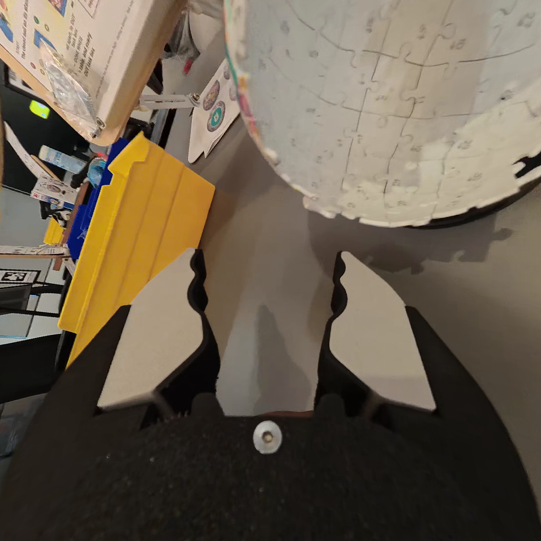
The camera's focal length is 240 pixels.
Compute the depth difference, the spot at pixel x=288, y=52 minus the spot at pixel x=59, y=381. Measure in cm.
3.1
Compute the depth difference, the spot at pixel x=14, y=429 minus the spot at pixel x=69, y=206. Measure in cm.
152.8
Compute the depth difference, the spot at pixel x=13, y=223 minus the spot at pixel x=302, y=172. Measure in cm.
344.4
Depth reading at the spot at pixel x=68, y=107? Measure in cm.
31.6
